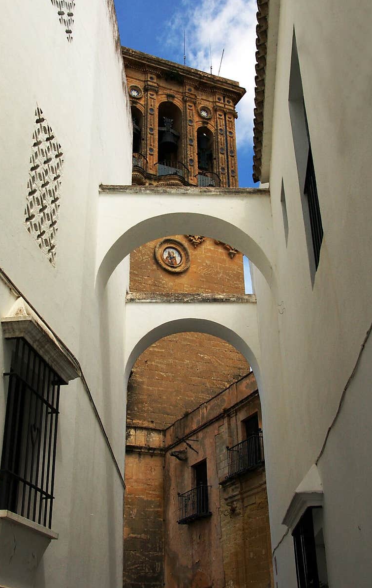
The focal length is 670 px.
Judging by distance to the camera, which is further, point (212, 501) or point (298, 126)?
point (212, 501)

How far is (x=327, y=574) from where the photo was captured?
486 centimetres

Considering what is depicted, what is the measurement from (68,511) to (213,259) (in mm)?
12896

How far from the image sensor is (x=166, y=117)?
67.4 feet

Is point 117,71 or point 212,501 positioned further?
point 212,501

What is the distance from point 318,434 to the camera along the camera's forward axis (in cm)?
514

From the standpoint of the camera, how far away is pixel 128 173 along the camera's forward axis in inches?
434

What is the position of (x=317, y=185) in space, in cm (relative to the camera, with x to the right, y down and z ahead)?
(92, -76, 468)

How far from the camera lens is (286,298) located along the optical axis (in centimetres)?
693

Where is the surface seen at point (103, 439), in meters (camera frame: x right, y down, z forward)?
(-0.91, 1.61, 7.39)

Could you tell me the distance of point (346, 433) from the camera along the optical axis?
403cm

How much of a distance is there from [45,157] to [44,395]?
1.92 metres

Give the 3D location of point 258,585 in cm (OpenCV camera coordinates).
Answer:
(134, 541, 1249)

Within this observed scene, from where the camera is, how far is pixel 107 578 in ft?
24.2

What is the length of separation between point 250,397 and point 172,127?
9.75 m

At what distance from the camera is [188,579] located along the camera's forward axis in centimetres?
1464

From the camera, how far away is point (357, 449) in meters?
3.72

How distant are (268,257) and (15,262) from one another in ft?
12.7

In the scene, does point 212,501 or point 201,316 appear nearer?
point 201,316

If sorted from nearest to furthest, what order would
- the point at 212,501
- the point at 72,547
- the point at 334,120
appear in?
the point at 334,120 < the point at 72,547 < the point at 212,501

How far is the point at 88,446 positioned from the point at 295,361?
2.11 meters

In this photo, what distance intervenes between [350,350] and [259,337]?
6.18m

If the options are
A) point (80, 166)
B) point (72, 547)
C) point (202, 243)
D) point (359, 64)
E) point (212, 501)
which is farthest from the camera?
point (202, 243)
